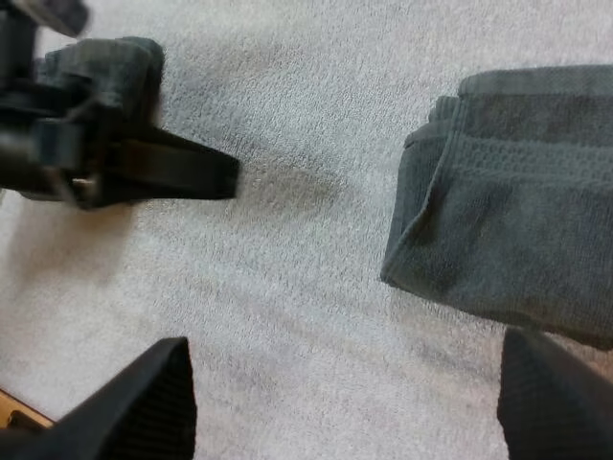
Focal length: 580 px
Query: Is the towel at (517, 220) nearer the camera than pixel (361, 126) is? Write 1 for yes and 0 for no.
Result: 1
